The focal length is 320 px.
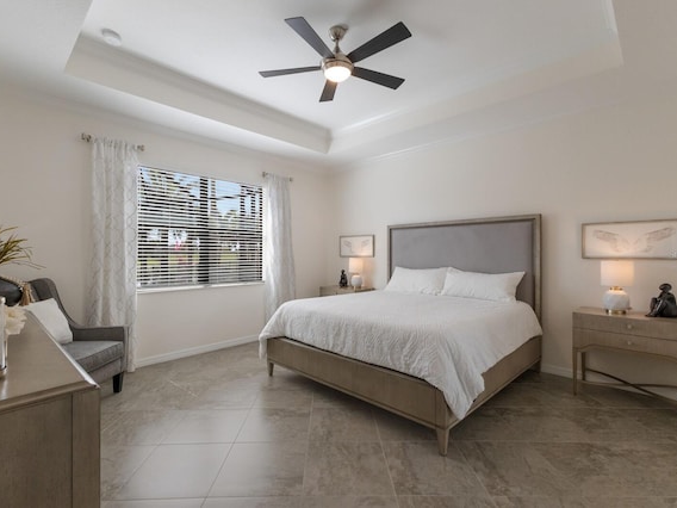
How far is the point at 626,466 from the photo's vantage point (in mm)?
1927

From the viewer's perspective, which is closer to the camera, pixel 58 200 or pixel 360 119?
pixel 58 200

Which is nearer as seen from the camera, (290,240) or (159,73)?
(159,73)

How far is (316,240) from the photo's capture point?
546 cm

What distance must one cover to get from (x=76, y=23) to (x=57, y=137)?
4.69 ft

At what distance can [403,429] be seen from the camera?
7.58ft

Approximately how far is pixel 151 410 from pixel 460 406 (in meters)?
2.34

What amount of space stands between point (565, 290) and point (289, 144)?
3.58 m

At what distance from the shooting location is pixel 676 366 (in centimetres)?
275

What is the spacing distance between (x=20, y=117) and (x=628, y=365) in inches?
233

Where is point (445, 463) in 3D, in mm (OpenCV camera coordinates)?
(641, 1261, 1952)

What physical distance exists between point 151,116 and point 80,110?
623 millimetres

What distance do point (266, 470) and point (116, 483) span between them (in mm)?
814

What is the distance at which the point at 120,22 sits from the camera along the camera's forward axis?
2367 mm

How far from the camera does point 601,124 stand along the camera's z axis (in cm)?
312

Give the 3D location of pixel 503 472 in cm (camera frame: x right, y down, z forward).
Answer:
(95, 126, 187)

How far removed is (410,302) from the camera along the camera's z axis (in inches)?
128

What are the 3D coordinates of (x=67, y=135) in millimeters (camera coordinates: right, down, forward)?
(-2632, -1150, 3068)

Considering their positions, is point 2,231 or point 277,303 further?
point 277,303

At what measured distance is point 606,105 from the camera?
3101mm

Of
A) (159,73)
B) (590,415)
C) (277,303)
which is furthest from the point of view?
(277,303)

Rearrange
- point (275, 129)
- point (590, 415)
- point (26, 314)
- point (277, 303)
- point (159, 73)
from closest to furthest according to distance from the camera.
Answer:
point (26, 314) < point (590, 415) < point (159, 73) < point (275, 129) < point (277, 303)

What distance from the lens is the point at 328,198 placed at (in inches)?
221
